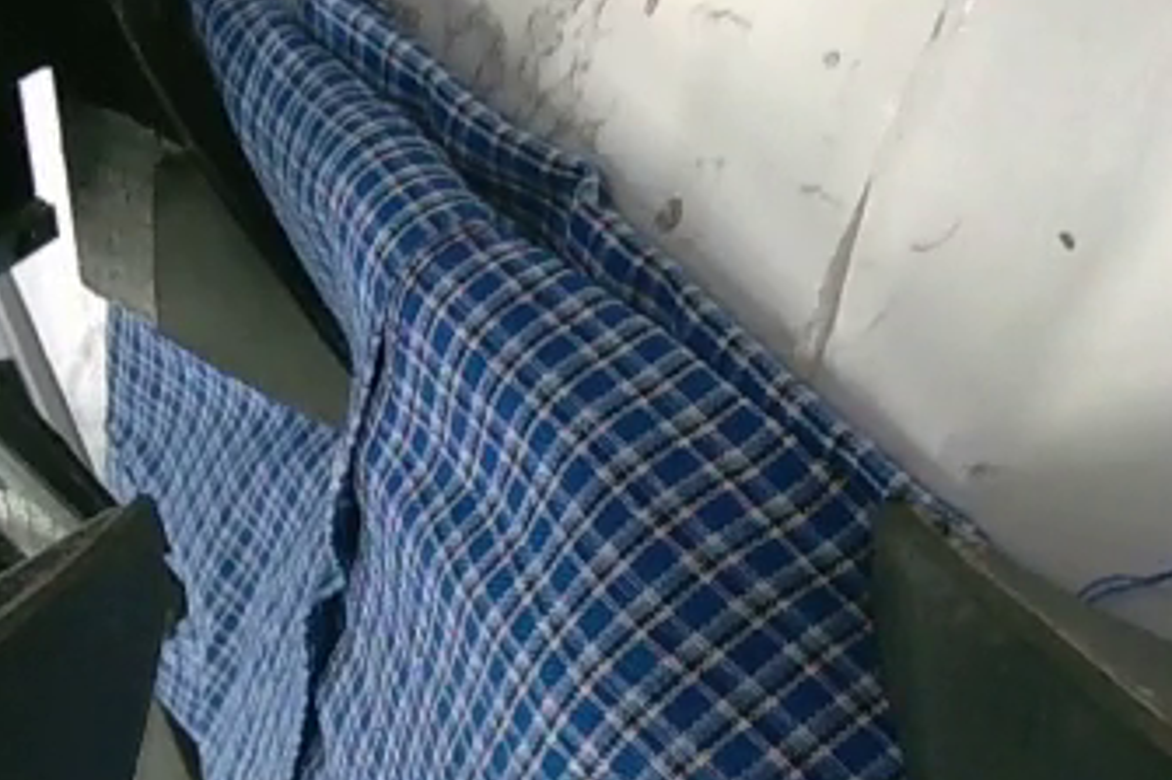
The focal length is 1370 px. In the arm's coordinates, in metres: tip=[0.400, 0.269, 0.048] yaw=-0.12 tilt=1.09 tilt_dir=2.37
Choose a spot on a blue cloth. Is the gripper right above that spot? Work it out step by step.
Blue cloth: at (523, 666)
Where the gripper would land: (648, 507)
Error right in the image ≈ -0.014 m
Error up in the image ≈ -0.025 m
Image right, in the arm's axes = (cos(yaw), sin(yaw)) = (cos(-0.12), sin(-0.12)) = (0.993, -0.120)
Image up, in the arm's axes = (-sin(yaw), cos(yaw)) = (0.120, 0.993)
Move = error right × image right + error up × image up = -0.014 × (0.993, -0.120) + (-0.025) × (0.120, 0.993) = (-0.017, -0.023) m
Target = tip + move = (0.400, 0.269) + (-0.017, -0.023) = (0.383, 0.246) m
Length of the move = √((-0.017)² + (-0.023)²) = 0.029 m
Lined up (within 0.02 m)? 0.029 ≥ 0.02, so no
